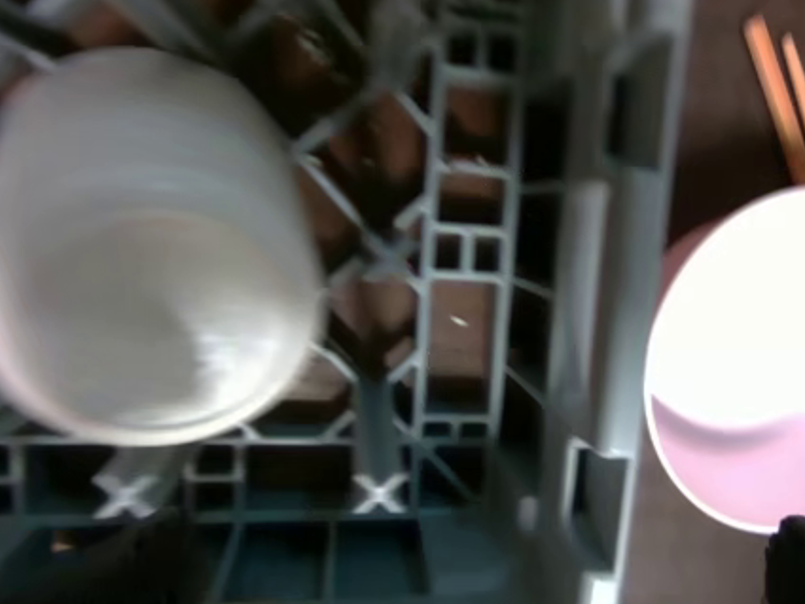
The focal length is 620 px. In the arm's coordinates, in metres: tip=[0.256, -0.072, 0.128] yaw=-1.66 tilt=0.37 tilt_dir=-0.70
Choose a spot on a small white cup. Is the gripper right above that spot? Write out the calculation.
Small white cup: at (143, 298)
Spot straight below the gripper: (404, 366)
Gap right in the picture: about -0.054 m
Gap up in the picture: about 0.036 m
Picture right, in the arm's axes = (cos(yaw), sin(yaw)) = (cos(-1.66), sin(-1.66)) = (-0.089, -0.996)
Picture up, in the arm's axes = (-sin(yaw), cos(yaw)) = (0.996, -0.089)
Move = gap right * picture right + gap up * picture up = -0.054 * (-0.089, -0.996) + 0.036 * (0.996, -0.089) = (0.041, 0.051) m
Goal = tip + move = (0.256, -0.072) + (0.041, 0.051) = (0.297, -0.021) m
Distance to move = sqrt(0.041^2 + 0.051^2) = 0.065 m
Lined up (within 0.02 m)? 0.065 >= 0.02, so no
